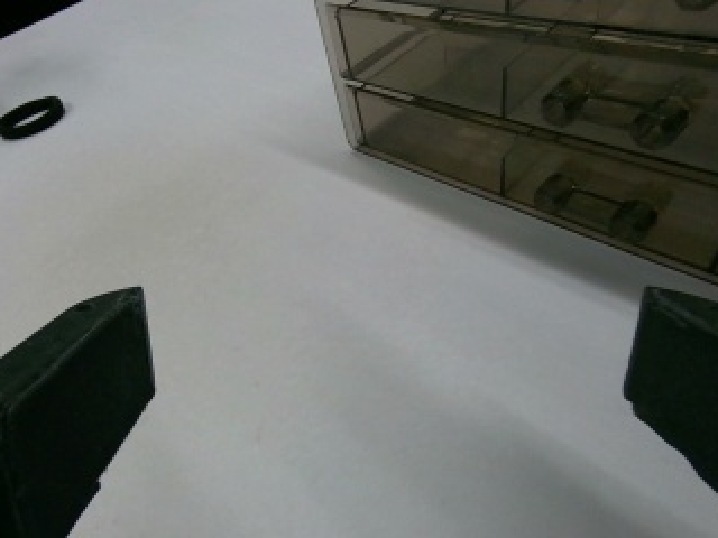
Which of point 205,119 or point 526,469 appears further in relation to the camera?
point 205,119

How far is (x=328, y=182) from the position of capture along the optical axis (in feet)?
0.737

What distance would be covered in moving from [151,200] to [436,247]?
0.487 ft

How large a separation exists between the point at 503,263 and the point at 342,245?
62 millimetres

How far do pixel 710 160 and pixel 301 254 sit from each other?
135mm

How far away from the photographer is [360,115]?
218 millimetres

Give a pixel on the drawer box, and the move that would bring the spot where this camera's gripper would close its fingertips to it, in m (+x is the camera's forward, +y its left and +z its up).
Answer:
(586,124), offset (0.026, -0.059, 0.047)

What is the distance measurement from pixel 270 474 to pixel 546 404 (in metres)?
0.081

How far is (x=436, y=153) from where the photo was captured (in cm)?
20.1

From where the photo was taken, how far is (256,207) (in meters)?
0.222

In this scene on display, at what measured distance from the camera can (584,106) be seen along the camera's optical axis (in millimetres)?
137

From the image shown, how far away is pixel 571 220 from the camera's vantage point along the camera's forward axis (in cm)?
17.0

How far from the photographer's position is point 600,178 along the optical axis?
15.6 centimetres

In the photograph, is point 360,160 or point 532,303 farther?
point 360,160

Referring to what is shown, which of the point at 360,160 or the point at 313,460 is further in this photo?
the point at 360,160

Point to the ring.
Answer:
(30, 115)

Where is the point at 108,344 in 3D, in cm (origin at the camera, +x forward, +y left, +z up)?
(7.2, 3.8, -1.1)

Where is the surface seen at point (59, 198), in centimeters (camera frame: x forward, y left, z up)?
(26.3, 16.6, 3.9)

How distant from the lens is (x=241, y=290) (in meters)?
0.190
